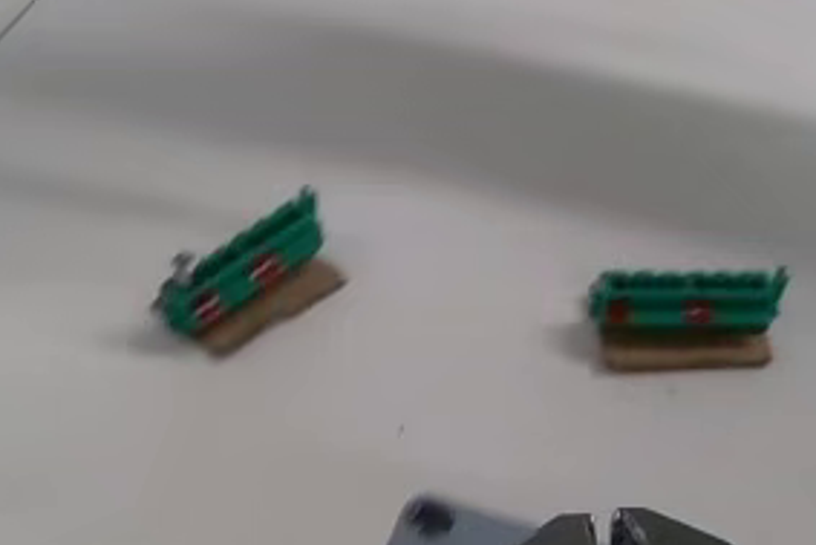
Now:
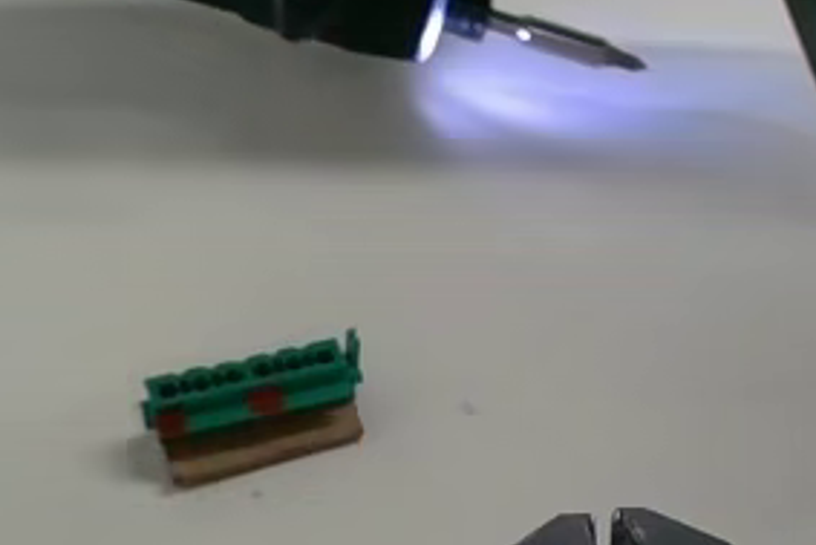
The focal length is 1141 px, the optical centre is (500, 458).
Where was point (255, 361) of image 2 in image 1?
[695, 275]
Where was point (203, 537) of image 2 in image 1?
[624, 415]
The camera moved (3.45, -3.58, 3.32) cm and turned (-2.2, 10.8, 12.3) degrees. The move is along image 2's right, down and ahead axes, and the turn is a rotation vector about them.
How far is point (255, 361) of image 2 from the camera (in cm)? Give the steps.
Match in image 1: (695, 275)
Lens distortion: small
Without the rotation = (695, 275) rotated by (2.2, -10.8, -12.3) degrees = (432, 218)
Disparity in x = 432 - 255 = 177 px
Pixels from centre = 432 - 500 = -68 px
Depth = (focal length * move right - pixels from centre * move ahead) / disparity = (1141 * 3.45 - (-68) * 3.32) / 177 = (3936.45 - (-225.76)) / 177 = 4162.21 / 177 = 23.5 cm
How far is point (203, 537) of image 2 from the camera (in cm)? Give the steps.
Match in image 1: (624, 415)
Lens distortion: small
Without the rotation = (624, 415) rotated by (2.2, -10.8, -12.3) degrees = (393, 369)
Disparity in x = 393 - 203 = 190 px
Pixels from centre = 393 - 500 = -107 px
Depth = (focal length * move right - pixels from centre * move ahead) / disparity = (1141 * 3.45 - (-107) * 3.32) / 190 = (3936.45 - (-355.24)) / 190 = 4291.69 / 190 = 22.6 cm
